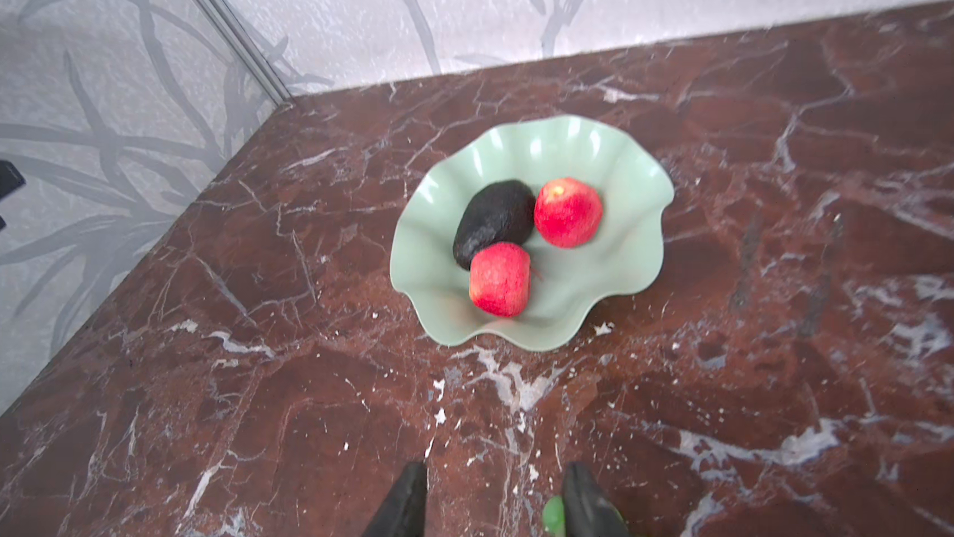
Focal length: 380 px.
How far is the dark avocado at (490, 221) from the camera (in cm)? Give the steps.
Physical size ≈ 8.0 cm
Edges: (454, 239), (535, 199)
Apparent size = √((535 − 454)² + (239 − 199)²) = 90 px
Depth = focal length × physical size / apparent size = 380 × 8.0 / 90 = 33.8 cm
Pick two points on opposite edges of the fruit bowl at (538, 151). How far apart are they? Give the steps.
Physical size ≈ 21.2 cm
Edges: (416, 311), (647, 152)
Apparent size = √((647 − 416)² + (311 − 152)²) = 280 px
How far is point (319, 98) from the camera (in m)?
0.731
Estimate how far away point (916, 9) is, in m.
0.384
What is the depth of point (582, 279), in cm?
32.2
